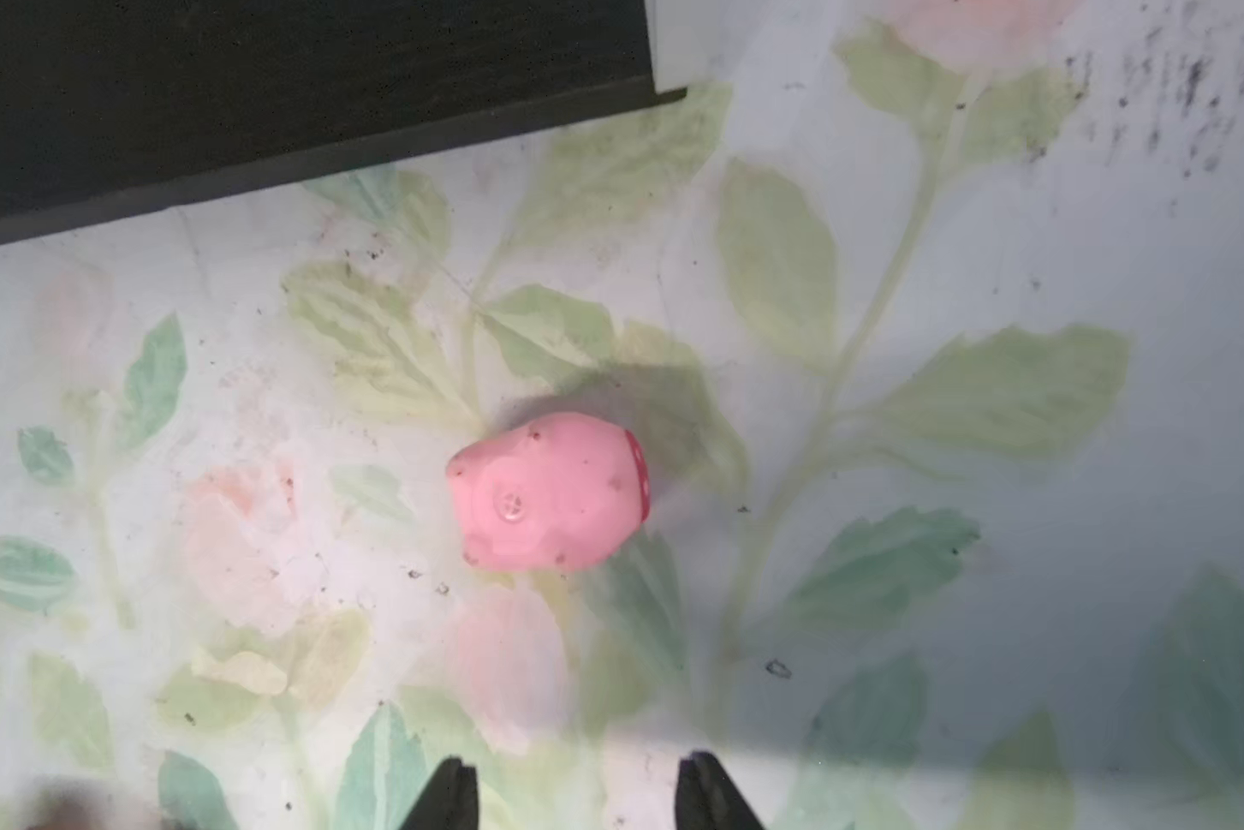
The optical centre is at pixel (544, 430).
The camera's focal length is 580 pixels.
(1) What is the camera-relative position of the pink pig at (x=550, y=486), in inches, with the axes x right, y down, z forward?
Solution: (-0.1, 0.3, 4.6)
